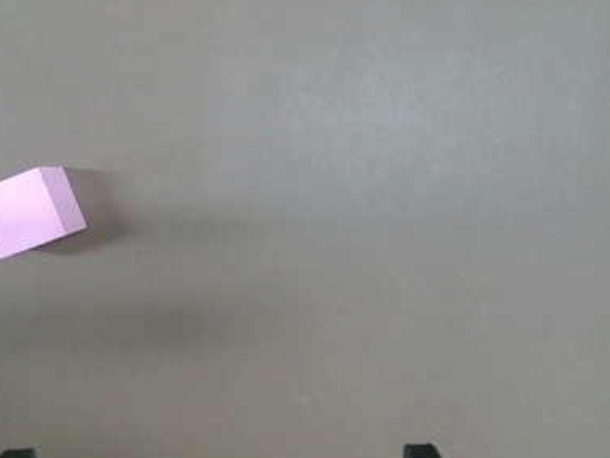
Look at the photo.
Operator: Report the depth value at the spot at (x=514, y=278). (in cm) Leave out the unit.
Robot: 57.0
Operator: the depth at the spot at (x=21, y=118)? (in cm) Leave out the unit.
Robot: 54.1
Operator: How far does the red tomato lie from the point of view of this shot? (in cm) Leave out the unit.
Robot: No red tomato in this image.
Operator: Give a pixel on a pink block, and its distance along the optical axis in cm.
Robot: (x=32, y=211), 48.9 cm
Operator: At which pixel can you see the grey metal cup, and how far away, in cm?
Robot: Can't see any grey metal cup.
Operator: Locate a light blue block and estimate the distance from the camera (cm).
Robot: Not in view.
